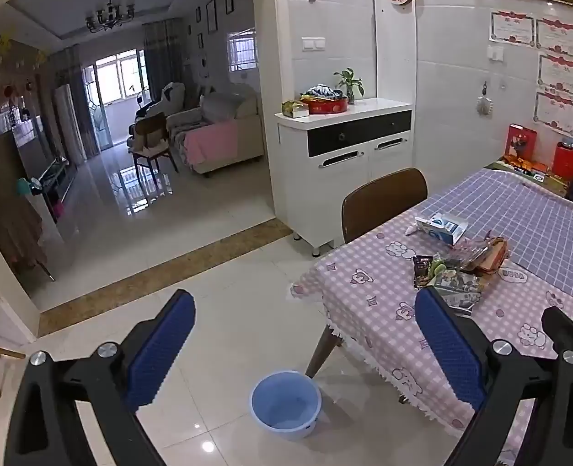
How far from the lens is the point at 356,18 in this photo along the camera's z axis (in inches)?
57.67

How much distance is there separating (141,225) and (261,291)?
4.768 feet

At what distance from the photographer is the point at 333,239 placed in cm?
185.2

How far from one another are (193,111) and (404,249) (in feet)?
13.902

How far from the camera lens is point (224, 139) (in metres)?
2.899

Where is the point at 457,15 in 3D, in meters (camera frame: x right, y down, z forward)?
(0.990, -1.258, 1.050)

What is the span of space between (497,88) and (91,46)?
6.572m

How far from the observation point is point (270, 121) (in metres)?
1.737

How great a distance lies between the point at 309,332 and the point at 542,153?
1.590 m

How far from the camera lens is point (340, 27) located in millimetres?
1453

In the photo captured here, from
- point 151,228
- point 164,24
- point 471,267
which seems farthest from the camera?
point 164,24

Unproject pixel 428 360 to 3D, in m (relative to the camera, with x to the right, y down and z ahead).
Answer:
(0.263, 0.248, 0.450)

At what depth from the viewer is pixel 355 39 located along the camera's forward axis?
154.9 cm

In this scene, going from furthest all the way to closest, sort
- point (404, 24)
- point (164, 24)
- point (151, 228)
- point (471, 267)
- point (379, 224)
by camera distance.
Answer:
point (164, 24) → point (151, 228) → point (404, 24) → point (379, 224) → point (471, 267)

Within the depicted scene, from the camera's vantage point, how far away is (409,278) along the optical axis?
0.634 meters

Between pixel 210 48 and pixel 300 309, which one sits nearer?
pixel 300 309

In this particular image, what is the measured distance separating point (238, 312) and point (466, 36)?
2.080 metres

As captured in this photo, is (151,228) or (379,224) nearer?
(379,224)

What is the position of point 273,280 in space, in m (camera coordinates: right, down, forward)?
(-0.079, 0.290, 1.703)

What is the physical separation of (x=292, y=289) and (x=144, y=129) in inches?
115.14

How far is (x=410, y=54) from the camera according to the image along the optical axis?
1.471 m

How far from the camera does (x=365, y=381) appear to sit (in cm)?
110.0

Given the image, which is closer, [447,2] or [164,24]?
[447,2]
